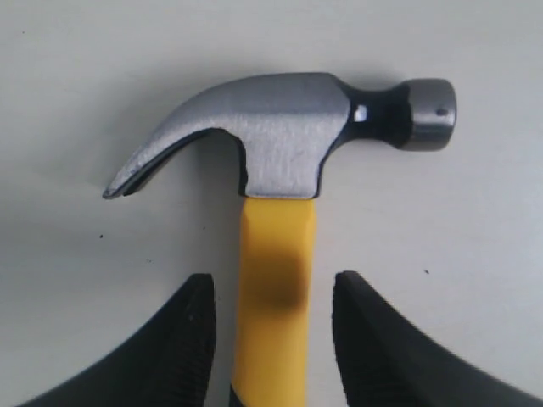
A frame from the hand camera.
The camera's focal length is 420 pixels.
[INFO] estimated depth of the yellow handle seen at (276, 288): 12.6 cm
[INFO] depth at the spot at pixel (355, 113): 12.3 cm
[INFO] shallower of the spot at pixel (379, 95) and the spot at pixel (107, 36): the spot at pixel (379, 95)
